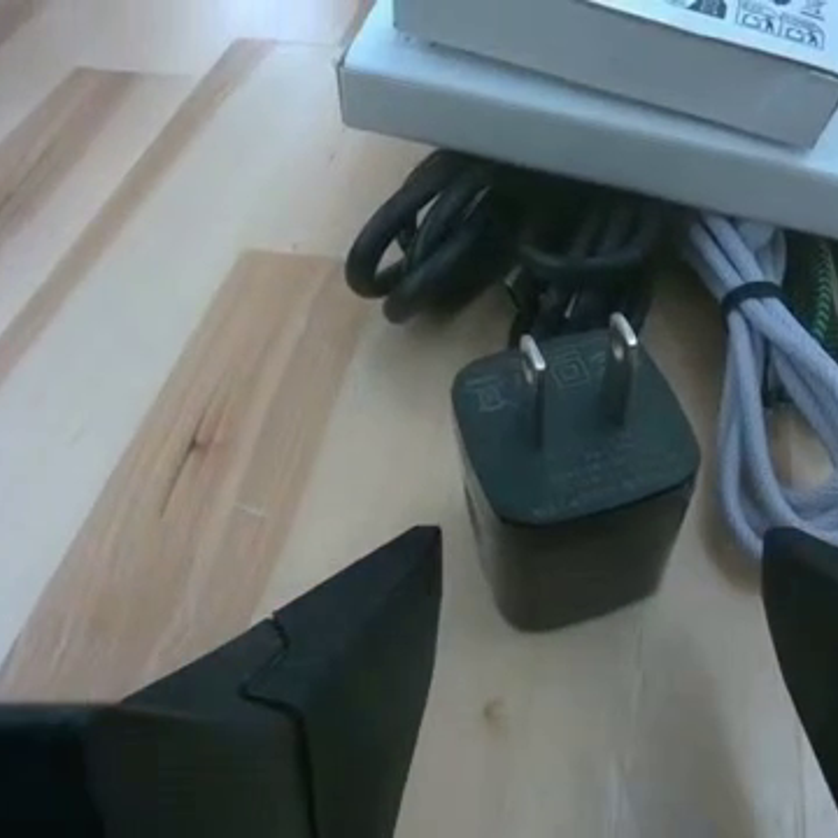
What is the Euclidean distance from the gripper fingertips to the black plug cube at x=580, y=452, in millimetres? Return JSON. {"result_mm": 15}
